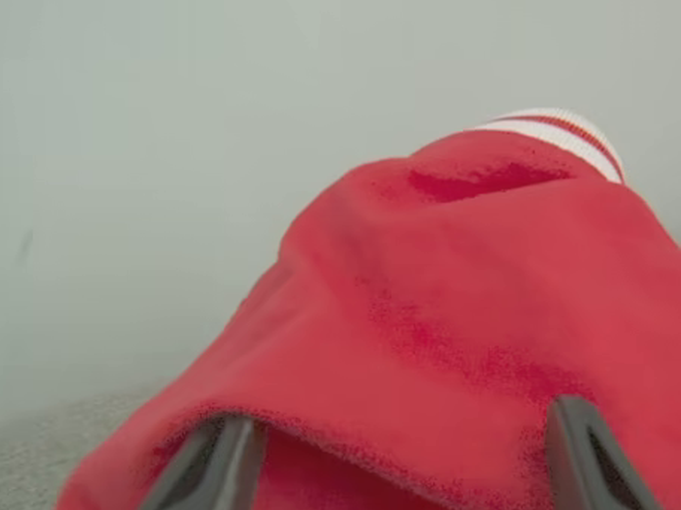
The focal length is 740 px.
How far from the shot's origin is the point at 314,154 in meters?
0.417

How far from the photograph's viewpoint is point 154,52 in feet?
1.171

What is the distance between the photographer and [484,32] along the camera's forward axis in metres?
0.436

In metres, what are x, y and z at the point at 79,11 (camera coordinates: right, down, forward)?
(-0.110, -0.102, 0.335)

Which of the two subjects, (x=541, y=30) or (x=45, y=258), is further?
(x=541, y=30)

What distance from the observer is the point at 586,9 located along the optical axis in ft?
1.521

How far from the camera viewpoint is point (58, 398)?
40.3 cm

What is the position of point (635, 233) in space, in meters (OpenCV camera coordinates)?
(0.058, -0.005, 0.140)

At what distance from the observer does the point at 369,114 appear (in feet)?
1.390

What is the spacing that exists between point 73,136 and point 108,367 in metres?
0.129

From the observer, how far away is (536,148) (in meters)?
0.156

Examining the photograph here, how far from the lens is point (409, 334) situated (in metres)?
0.120

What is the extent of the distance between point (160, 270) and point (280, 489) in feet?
1.011

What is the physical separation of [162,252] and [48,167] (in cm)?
7.0

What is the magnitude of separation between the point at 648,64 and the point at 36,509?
478 mm

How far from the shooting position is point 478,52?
440mm

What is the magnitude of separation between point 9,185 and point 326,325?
0.904 ft

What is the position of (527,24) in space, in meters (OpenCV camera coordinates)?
(0.111, -0.137, 0.448)

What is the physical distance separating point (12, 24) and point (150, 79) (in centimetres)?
6.0
